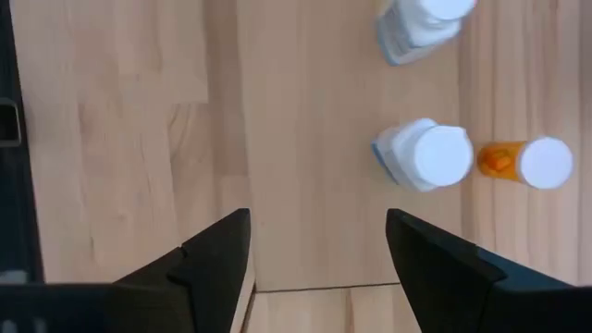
- jaws-to-whitish medicine bottle near (418, 23) translation: right 73 mm, up 78 mm and forward 126 mm
- depth reading for the white cap near (546, 162): 256 mm
- sideways move to the white cap near (546, 162): right 207 mm
